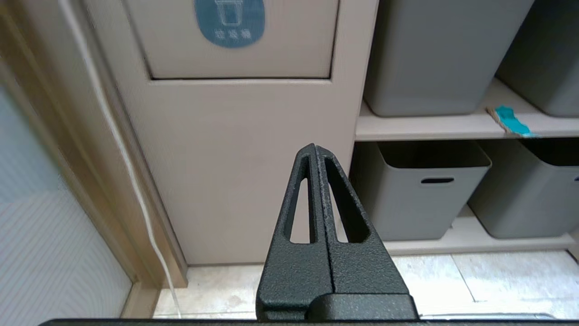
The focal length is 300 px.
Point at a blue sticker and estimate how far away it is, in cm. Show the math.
Position in the image: (230, 18)
Edges: (198, 23), (264, 23)
Apparent size = 264 - 198 = 66 px
Actual size ≈ 10.0 cm
Distance = focal length × actual size / apparent size = 300 × 10.0 / 66 = 45.5 cm
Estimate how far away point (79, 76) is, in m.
0.442
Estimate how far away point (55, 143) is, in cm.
45.6
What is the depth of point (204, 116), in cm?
53.2
